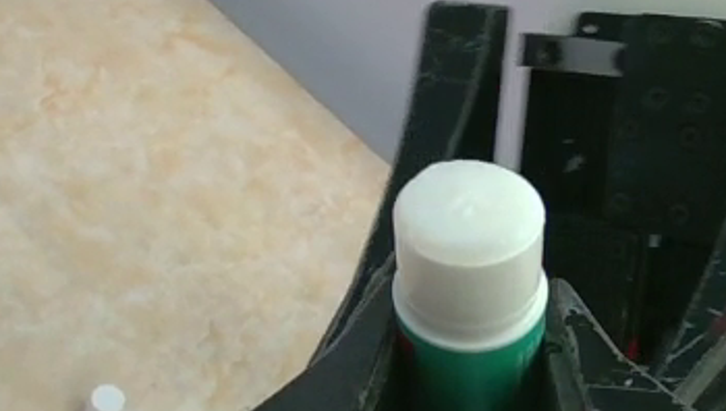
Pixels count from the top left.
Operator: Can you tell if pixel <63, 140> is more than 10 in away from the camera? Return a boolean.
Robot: True
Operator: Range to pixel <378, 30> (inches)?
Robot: Pixel <378, 30> sits about 35.2 in away.
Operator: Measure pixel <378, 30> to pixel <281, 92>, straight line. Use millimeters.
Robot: Approximately 117 mm.
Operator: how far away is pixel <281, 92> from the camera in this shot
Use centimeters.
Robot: Pixel <281, 92> sits about 86.8 cm away.
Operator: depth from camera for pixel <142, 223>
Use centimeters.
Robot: Pixel <142, 223> sits about 68.1 cm away.
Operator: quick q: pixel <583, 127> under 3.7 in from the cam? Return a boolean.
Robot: False
